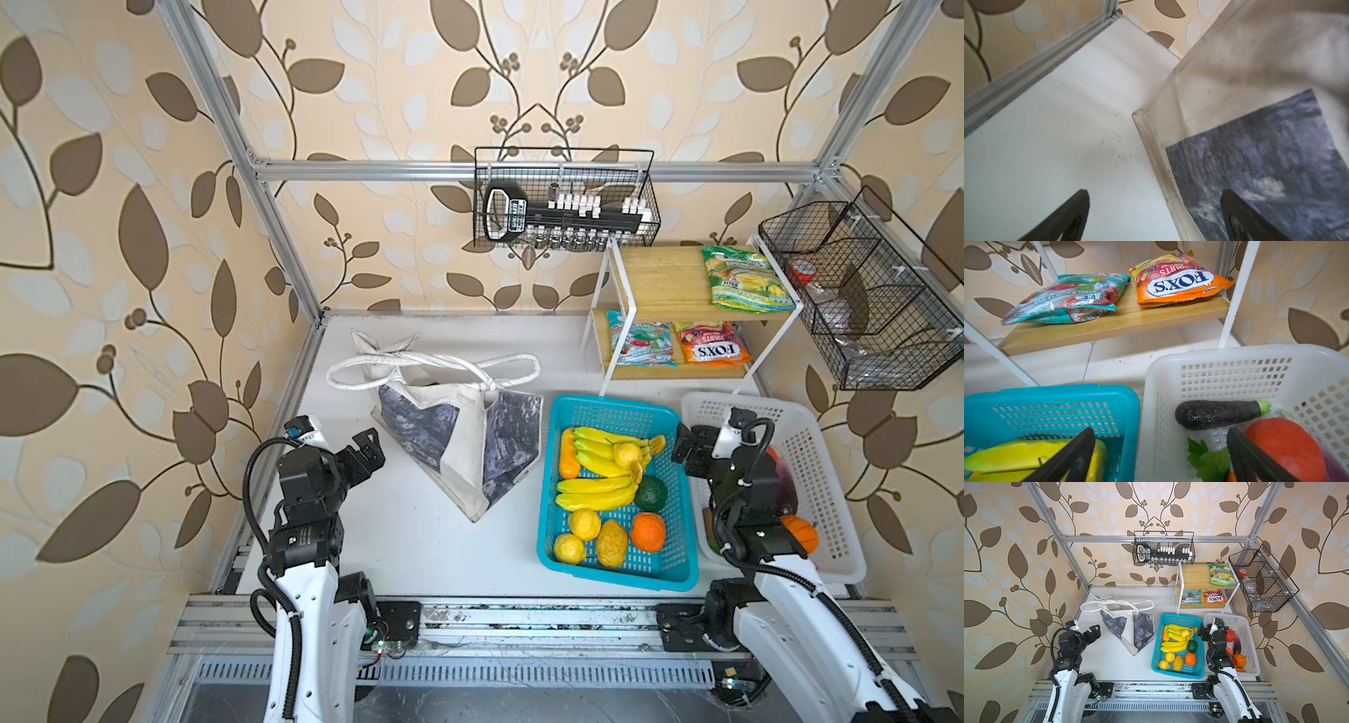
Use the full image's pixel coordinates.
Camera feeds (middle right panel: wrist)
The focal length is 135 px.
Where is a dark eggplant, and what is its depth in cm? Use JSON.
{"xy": [1218, 414], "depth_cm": 20.2}
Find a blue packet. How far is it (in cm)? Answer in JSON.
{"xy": [1064, 297], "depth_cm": 15.5}
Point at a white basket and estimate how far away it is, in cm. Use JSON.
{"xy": [1235, 374], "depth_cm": 21.1}
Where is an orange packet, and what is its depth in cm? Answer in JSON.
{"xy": [1178, 282], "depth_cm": 18.5}
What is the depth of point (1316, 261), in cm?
23.4
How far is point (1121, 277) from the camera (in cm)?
23.6
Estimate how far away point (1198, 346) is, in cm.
37.3
